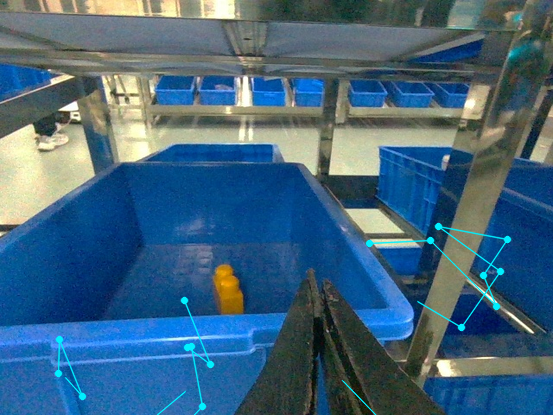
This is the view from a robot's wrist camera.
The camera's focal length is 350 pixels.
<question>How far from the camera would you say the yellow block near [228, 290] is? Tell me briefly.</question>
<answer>About 47.3 cm.</answer>
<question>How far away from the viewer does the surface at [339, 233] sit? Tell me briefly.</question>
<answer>Maybe 38.0 cm.</answer>
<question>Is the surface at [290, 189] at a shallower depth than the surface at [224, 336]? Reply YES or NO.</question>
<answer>NO</answer>
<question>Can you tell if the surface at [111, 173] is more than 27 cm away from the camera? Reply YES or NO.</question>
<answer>YES</answer>
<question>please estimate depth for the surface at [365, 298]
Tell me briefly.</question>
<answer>Around 29.8 cm.</answer>
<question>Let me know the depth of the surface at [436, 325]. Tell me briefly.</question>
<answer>Roughly 40.1 cm from the viewpoint.</answer>
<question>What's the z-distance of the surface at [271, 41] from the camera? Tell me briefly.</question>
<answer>Roughly 36.7 cm.</answer>
